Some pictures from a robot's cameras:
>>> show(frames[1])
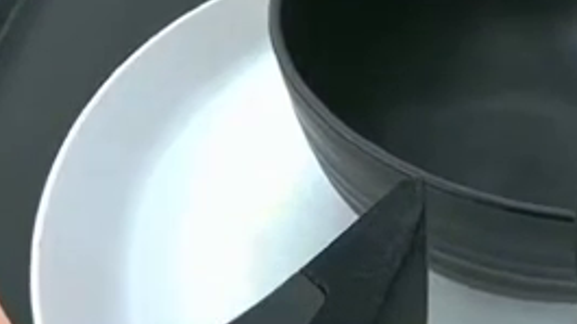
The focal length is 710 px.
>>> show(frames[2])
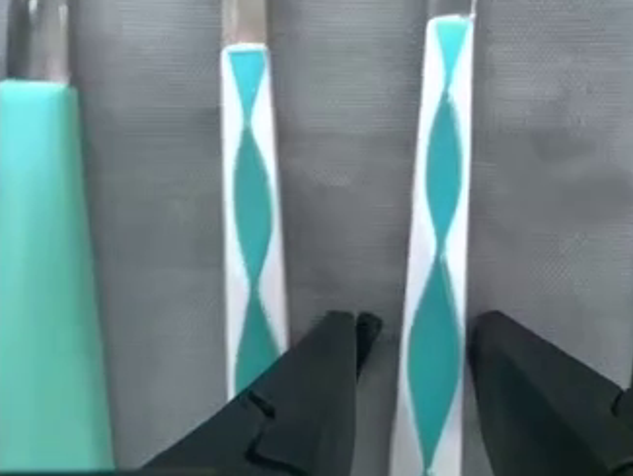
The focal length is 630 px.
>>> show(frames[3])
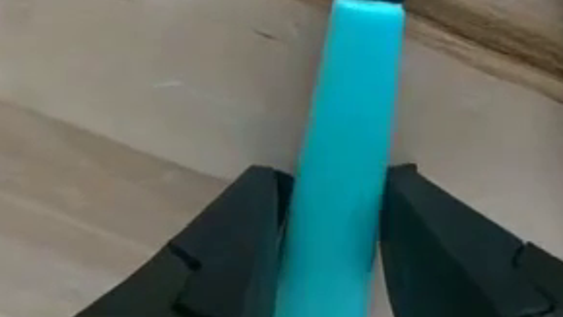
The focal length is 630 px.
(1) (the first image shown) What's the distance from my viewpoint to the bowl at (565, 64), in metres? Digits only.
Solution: 0.239
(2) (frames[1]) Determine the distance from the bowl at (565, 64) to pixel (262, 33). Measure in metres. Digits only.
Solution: 0.122
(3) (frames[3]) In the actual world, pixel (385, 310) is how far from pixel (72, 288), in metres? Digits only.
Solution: 0.057
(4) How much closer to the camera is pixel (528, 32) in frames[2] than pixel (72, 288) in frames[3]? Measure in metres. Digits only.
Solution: 0.021
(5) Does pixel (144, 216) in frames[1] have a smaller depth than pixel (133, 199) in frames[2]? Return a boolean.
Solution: false
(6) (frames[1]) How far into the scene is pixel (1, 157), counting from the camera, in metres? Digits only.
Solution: 0.285
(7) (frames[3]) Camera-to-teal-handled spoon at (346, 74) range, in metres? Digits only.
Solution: 0.094
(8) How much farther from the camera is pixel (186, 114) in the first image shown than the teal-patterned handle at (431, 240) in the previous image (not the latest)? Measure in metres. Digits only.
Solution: 0.164
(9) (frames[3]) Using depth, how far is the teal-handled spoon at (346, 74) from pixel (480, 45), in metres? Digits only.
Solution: 0.022
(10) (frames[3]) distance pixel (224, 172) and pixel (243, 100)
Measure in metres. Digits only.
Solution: 0.013
